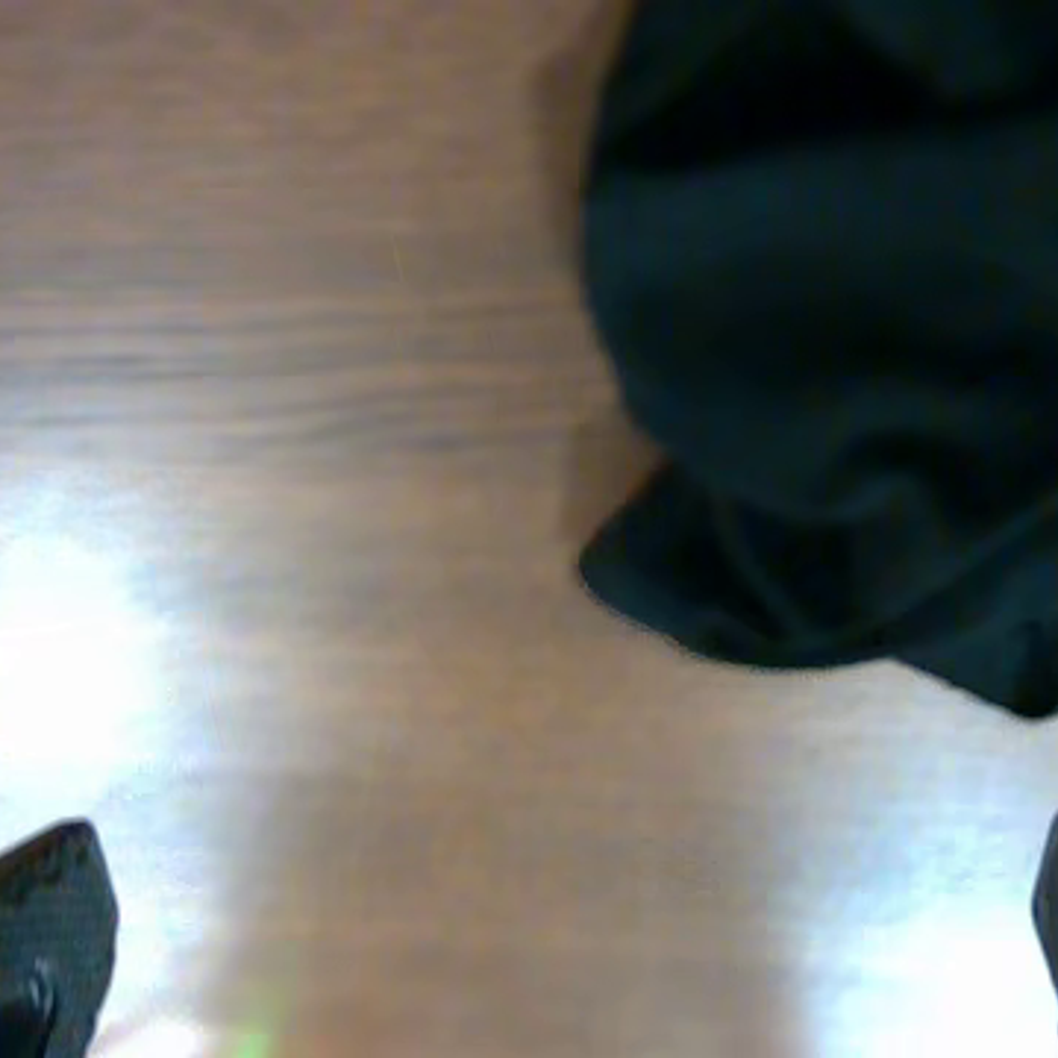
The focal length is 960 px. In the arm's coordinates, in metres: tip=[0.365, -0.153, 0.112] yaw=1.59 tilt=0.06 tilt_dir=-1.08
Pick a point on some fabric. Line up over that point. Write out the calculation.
Fabric: pixel (1053, 263)
Where the gripper would land: (611, 422)
Error right in the picture ≈ 0.084 m
Error up in the picture ≈ 0.036 m
Picture right, in the arm's axes = (cos(yaw), sin(yaw)) = (cos(1.59), sin(1.59)) = (-0.019, 1.000)
Picture up, in the arm's axes = (-sin(yaw), cos(yaw)) = (-1.000, -0.019)
Move = error right × picture right + error up × picture up = 0.084 × (-0.019, 1.000) + 0.036 × (-1.000, -0.019) = (-0.038, 0.083) m
New position = tip + move = (0.365, -0.153) + (-0.038, 0.083) = (0.327, -0.070) m
Length of the move = √((-0.038)² + 0.083²) = 0.091 m
Lined up to begin with (within 0.02 m)? 0.091 ≥ 0.02, so no
